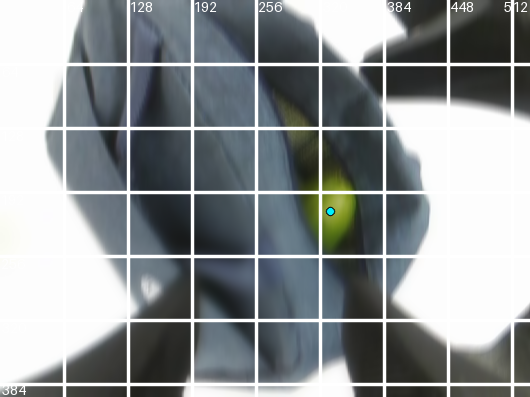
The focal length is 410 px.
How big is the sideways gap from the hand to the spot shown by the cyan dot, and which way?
Right: 1.3 inches
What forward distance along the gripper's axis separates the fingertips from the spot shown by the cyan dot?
3.7 inches
